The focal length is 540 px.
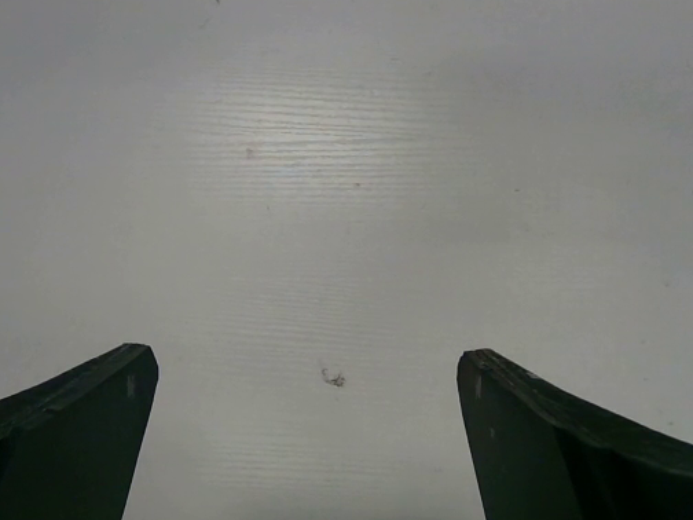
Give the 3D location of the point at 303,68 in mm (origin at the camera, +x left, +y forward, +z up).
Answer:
(29, 363, 126)

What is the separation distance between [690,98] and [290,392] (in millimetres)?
315

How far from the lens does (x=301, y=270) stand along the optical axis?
35.3 cm

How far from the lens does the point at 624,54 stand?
13.94 inches

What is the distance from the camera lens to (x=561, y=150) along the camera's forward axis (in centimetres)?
35.1

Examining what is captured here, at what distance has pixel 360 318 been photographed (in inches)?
13.76

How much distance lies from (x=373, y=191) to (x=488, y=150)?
7.8 cm

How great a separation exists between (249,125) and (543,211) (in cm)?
19.9

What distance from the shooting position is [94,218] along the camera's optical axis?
362 mm

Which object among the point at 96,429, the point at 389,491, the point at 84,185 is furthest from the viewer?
the point at 84,185

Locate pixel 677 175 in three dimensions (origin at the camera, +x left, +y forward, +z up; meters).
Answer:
(-0.207, 0.347, 0.053)

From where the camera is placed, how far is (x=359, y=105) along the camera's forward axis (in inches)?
14.15

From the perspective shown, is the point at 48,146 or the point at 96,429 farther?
the point at 48,146

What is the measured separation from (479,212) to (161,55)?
0.238m

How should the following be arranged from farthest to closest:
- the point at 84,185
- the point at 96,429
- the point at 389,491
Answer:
1. the point at 84,185
2. the point at 389,491
3. the point at 96,429

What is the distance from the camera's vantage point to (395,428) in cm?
34.3

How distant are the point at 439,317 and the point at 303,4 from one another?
0.225 metres

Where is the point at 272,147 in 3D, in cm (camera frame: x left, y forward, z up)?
(4.9, 36.0, 7.4)

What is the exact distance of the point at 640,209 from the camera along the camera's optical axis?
1.137 feet

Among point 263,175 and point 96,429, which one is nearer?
point 96,429

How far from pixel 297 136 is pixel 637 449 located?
31.0cm

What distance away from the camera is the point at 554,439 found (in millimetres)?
92

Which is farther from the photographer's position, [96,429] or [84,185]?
[84,185]
